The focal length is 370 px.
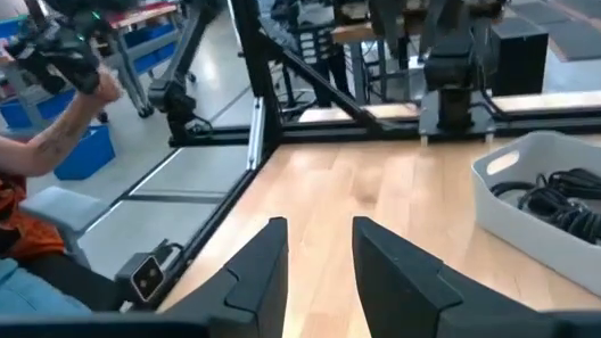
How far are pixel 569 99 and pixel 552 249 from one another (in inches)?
17.92

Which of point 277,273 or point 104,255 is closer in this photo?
point 277,273

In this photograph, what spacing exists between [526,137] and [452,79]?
0.174 metres

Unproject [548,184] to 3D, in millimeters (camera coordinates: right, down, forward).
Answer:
(300, 19, 451)

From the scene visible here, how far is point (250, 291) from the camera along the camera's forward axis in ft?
0.198

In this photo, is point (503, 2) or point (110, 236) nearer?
point (503, 2)

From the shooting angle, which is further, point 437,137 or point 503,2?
point 437,137

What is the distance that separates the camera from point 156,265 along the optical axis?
0.454 m

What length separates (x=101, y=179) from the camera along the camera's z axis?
2.809 metres

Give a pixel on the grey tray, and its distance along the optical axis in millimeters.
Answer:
[542,244], 382 millimeters

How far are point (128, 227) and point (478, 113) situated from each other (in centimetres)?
209.4

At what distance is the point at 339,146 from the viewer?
0.714 meters

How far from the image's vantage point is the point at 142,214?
227.3 centimetres

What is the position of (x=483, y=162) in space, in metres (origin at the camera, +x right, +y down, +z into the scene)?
(0.221, -0.008, 0.450)

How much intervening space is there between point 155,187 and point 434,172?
231.6cm

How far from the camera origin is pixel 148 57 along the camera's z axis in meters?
3.792

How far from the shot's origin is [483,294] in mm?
63

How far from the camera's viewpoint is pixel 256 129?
2.433 feet
